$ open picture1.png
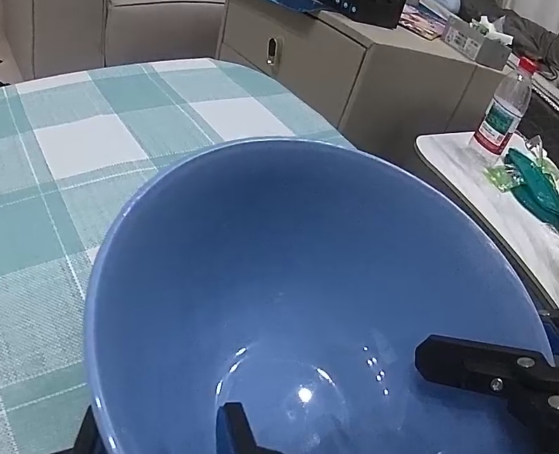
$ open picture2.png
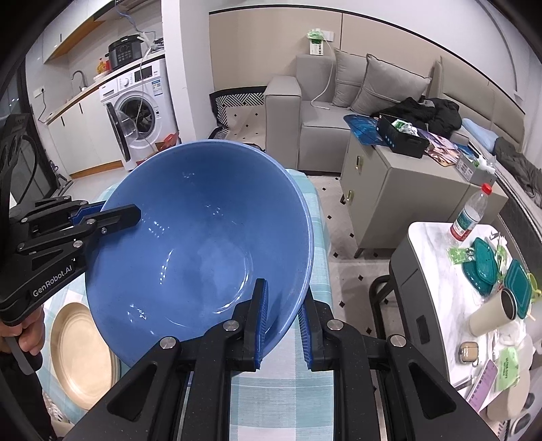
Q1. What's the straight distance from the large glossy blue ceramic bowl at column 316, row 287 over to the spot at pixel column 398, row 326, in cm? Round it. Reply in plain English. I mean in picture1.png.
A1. Taking depth into account, the large glossy blue ceramic bowl at column 316, row 287 and the spot at pixel column 398, row 326 are 4 centimeters apart.

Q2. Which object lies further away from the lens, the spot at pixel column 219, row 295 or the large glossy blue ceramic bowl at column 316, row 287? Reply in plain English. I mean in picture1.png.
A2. Comparing the spot at pixel column 219, row 295 with the large glossy blue ceramic bowl at column 316, row 287, the object at greater depth is the large glossy blue ceramic bowl at column 316, row 287.

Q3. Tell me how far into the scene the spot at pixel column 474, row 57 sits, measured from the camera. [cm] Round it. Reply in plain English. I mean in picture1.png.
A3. The z-distance from the camera to the spot at pixel column 474, row 57 is 82 centimeters.

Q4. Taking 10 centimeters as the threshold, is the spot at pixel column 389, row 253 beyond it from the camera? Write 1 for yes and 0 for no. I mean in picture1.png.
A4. 1

